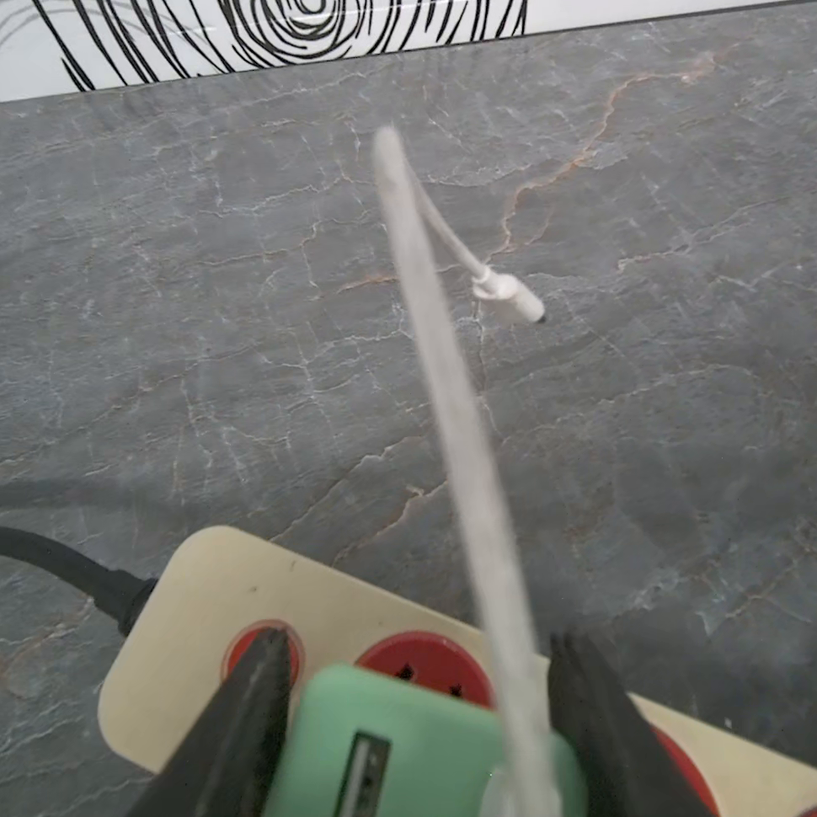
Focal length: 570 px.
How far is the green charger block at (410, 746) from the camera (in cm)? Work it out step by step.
Physical size ≈ 2.9 cm
Opposite edges: (284, 746), (502, 746)
Apparent size = 502 - 284 = 218 px
Depth = focal length × physical size / apparent size = 570 × 2.9 / 218 = 7.6 cm
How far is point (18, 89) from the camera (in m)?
0.375
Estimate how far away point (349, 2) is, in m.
0.370
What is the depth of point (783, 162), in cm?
27.8
